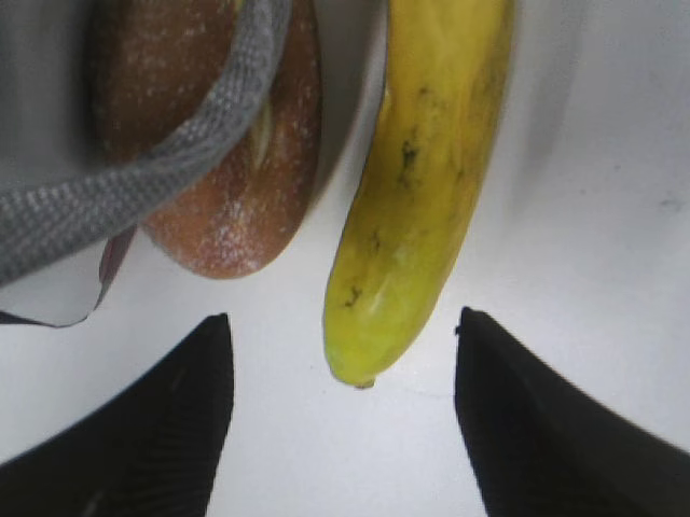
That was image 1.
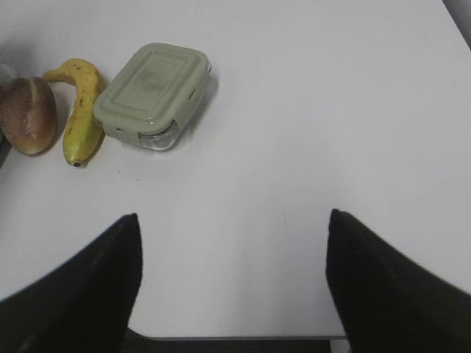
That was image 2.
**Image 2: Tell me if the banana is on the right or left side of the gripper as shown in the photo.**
left

